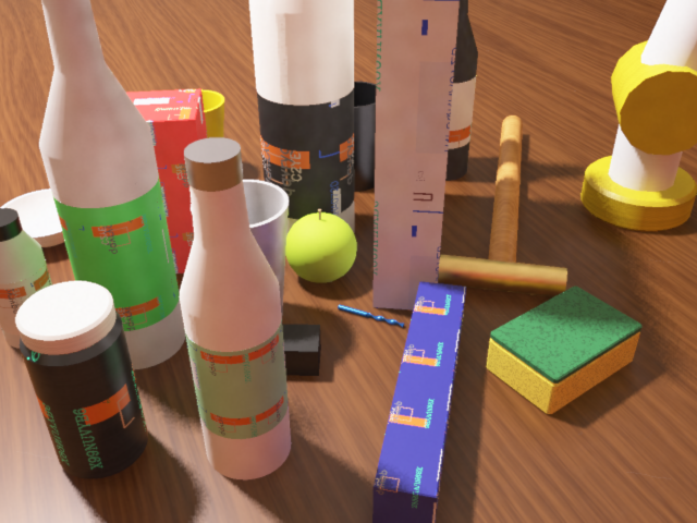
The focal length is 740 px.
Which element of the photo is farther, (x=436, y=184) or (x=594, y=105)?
(x=594, y=105)

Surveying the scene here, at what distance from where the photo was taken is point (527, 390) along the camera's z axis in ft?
1.810

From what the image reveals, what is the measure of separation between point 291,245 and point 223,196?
0.264m

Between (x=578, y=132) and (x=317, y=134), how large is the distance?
435mm

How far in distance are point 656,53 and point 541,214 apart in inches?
7.36

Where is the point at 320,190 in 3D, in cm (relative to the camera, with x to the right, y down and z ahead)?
(-2.6, -6.6, 67.9)

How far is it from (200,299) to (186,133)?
0.788ft

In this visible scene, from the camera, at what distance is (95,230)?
1.675 feet

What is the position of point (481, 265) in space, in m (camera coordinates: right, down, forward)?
(0.118, 0.003, 0.658)

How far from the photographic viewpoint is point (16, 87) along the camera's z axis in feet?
3.574

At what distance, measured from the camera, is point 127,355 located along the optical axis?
0.473 meters

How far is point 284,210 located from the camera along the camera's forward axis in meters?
0.566

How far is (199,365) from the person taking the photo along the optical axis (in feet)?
1.466

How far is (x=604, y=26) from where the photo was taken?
1287 mm

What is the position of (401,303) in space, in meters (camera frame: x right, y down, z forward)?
(0.046, 0.036, 0.643)

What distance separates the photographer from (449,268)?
26.00 inches

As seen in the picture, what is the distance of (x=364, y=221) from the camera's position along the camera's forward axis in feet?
2.520

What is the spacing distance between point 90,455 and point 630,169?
56.2cm

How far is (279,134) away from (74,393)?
302 millimetres
